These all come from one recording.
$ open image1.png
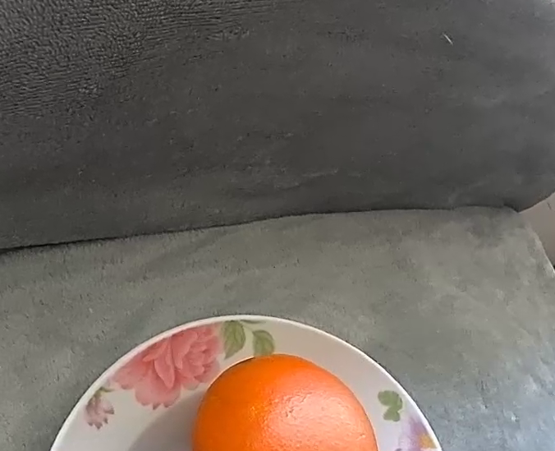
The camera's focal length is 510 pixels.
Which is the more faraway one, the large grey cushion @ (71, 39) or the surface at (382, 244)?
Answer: surface at (382, 244)
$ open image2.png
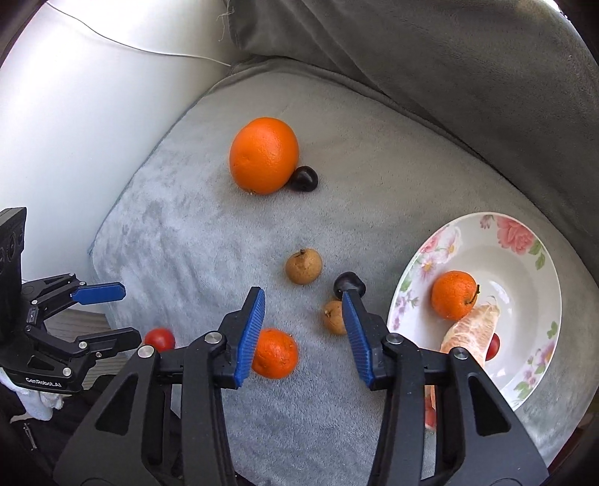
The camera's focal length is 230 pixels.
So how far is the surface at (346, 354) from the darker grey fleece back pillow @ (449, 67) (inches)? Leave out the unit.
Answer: 9.9
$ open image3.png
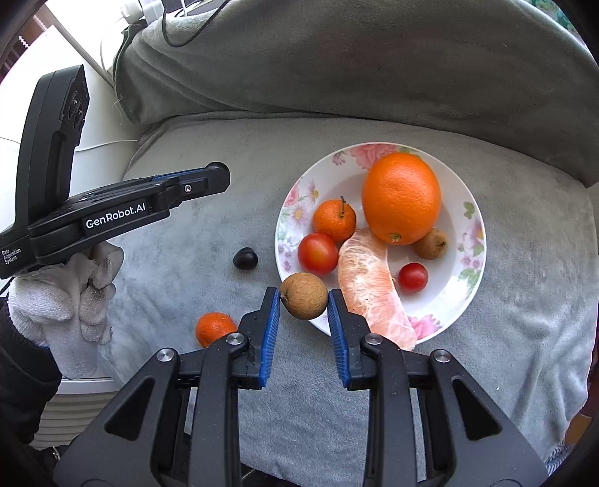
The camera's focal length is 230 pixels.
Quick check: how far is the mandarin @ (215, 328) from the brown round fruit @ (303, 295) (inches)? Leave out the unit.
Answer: 4.5
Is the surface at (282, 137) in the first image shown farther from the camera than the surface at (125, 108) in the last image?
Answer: nope
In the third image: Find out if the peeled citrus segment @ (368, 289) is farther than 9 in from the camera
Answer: nope
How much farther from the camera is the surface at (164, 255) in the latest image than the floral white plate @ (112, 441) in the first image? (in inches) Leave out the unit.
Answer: 4.0
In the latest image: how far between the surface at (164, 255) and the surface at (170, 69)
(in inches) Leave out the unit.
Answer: 10.1
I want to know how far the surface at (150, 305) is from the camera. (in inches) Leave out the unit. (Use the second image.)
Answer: 8.4
